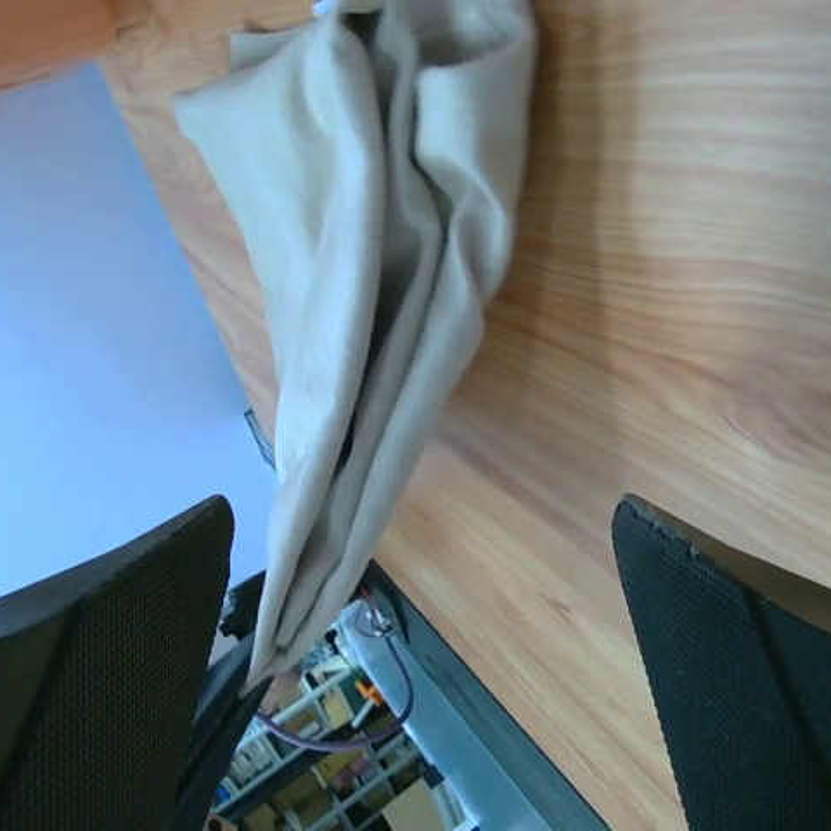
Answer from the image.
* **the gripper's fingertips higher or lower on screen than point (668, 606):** higher
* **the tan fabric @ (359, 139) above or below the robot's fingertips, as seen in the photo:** above
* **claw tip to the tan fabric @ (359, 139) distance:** 93 millimetres
